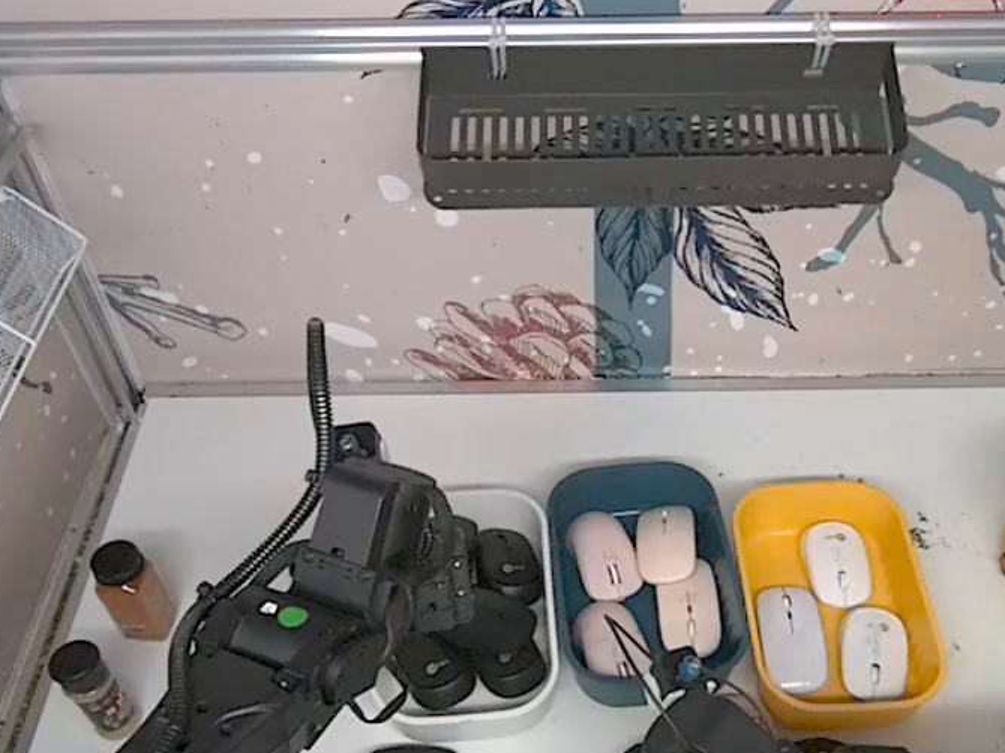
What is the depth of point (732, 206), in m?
1.122
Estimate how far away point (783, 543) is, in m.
1.084
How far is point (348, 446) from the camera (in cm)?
71.8
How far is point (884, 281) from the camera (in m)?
1.183
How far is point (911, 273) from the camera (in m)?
1.175
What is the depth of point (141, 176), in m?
1.073
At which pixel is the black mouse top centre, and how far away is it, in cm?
(509, 663), 97.2 cm
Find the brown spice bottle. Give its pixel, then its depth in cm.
(141, 599), 97.8 cm
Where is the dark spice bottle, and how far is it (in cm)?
(72, 665), 89.3 cm
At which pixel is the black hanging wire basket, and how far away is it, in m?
(608, 126), 1.069 m
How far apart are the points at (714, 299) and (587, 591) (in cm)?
37.6
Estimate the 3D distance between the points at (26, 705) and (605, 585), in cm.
56.3
